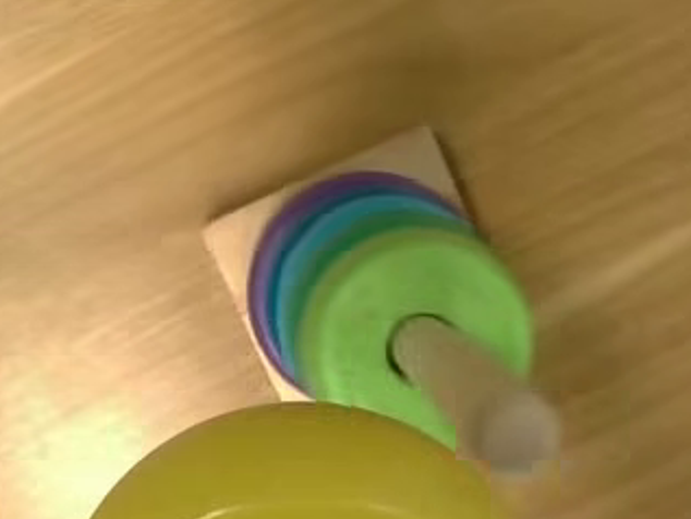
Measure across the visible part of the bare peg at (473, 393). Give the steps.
Real span ~ 1.3 cm
Edges: (446, 417), (506, 367)
Apparent span = sqrt((506 - 446)**2 + (417 - 367)**2) = 78 px
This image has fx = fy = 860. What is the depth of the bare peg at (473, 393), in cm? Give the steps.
Depth = focal length * real span / apparent span = 860 * 1.3 / 78 = 14.3 cm
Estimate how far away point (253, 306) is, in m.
0.275
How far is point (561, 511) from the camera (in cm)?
32.6
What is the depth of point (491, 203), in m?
0.310
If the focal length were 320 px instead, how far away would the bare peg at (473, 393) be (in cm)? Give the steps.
Depth = focal length * real span / apparent span = 320 * 1.3 / 78 = 5.3 cm
